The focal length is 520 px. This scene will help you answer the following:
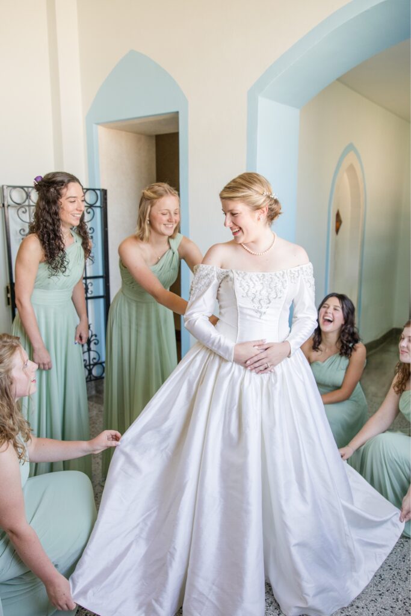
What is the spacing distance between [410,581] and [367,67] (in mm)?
4449

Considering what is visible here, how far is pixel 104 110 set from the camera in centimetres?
438

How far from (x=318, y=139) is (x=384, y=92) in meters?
1.48

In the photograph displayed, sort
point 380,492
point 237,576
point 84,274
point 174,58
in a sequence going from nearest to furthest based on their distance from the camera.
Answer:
point 237,576 < point 380,492 < point 174,58 < point 84,274

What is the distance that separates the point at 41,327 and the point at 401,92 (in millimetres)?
5111

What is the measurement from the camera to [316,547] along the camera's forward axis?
197cm

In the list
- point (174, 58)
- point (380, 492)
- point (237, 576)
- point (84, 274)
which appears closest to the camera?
point (237, 576)

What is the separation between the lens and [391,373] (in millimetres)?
5484

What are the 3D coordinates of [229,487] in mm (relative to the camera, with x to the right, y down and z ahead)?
(88, 660, 1903)

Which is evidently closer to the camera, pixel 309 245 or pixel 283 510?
pixel 283 510

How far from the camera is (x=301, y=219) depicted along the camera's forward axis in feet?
16.1

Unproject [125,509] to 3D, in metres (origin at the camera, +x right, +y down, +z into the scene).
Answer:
(-0.31, 0.78, 2.00)

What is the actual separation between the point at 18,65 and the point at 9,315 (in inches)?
80.9

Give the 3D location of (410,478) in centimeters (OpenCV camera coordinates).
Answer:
(99, 83, 252)

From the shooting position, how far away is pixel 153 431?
6.75ft

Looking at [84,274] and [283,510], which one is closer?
[283,510]

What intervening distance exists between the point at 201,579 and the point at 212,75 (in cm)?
309

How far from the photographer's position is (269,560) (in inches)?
79.5

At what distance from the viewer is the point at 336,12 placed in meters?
2.97

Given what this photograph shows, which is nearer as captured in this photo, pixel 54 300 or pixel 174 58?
pixel 54 300

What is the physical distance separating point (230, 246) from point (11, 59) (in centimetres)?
320

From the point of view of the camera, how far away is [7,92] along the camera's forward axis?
13.7 feet

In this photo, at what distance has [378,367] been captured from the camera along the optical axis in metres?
5.73
